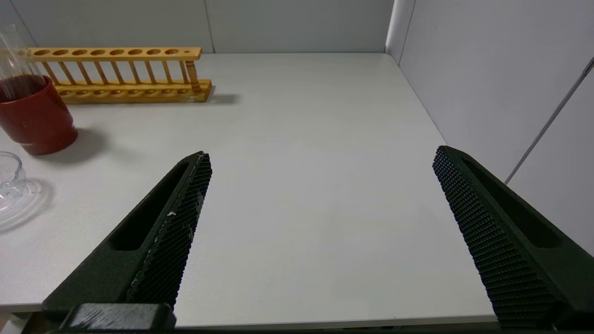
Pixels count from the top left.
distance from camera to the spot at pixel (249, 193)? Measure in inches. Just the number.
15
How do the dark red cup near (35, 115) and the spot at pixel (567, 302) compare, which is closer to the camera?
spot at pixel (567, 302)
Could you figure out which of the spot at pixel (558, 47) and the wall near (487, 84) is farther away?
wall near (487, 84)
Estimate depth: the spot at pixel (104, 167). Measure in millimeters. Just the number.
399
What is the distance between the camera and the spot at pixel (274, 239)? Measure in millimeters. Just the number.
326
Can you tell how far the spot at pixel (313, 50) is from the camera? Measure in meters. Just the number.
0.75
